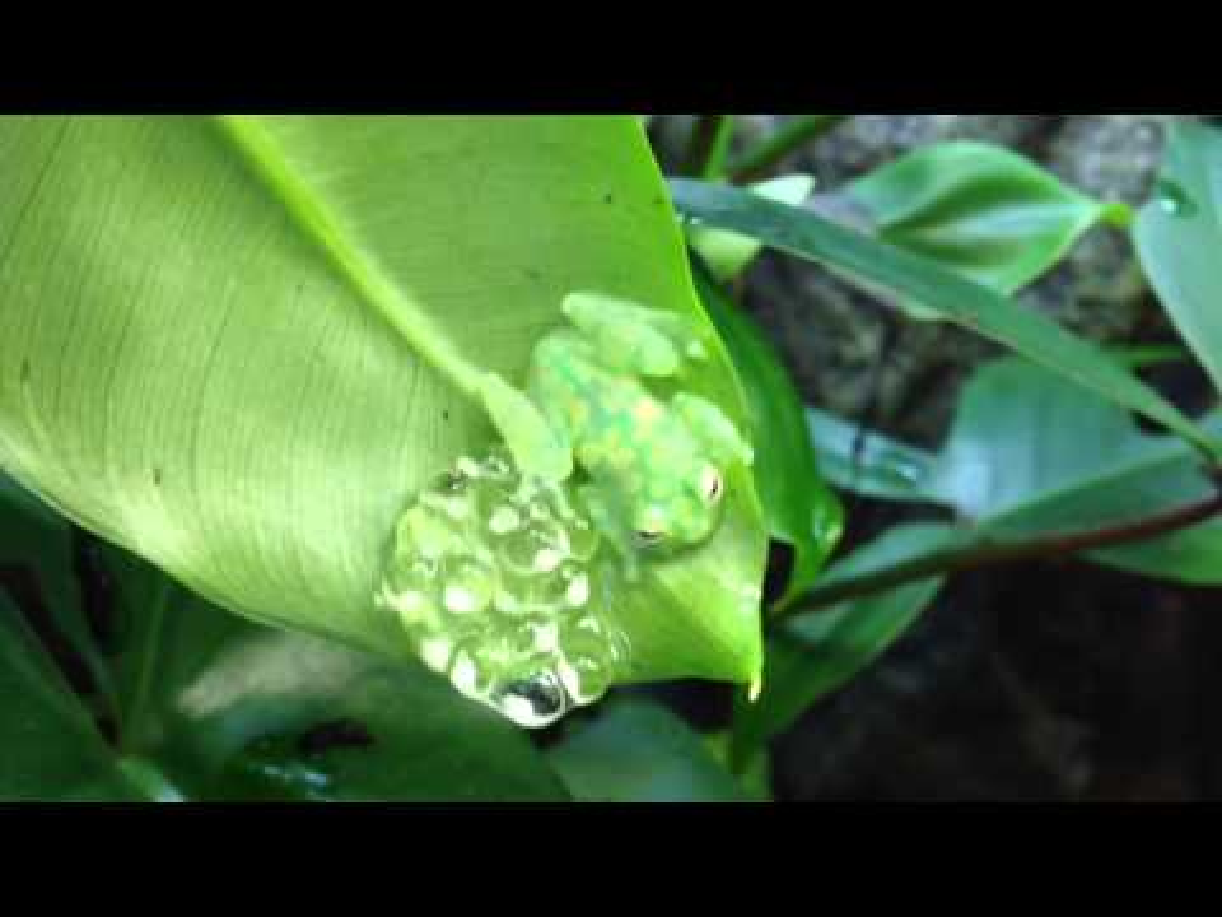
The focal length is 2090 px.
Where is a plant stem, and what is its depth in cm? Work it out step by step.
Pixel: (782, 146)
Endpoints: (731, 177), (849, 115)
Size in pixels = sqrt((849 - 731)**2 + (177 - 115)**2) = 133 px
Physical size ~ 1.9 cm
Depth = focal length * physical size / size in pixels = 2090 * 1.9 / 133 = 29.9 cm
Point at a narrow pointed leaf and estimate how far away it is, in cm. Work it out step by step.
Pixel: (777, 444)
Endpoints: (698, 266), (818, 574)
Size in pixels = sqrt((818 - 698)**2 + (574 - 266)**2) = 331 px
Physical size ~ 3.4 cm
Depth = focal length * physical size / size in pixels = 2090 * 3.4 / 331 = 21.5 cm
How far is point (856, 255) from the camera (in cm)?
21.4
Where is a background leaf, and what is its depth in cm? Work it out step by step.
Pixel: (301, 711)
Endpoints: (118, 661), (561, 793)
Size in pixels = sqrt((561 - 118)**2 + (793 - 661)**2) = 462 px
Physical size ~ 4.7 cm
Depth = focal length * physical size / size in pixels = 2090 * 4.7 / 462 = 21.3 cm
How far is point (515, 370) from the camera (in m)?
0.174
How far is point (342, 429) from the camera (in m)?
0.175
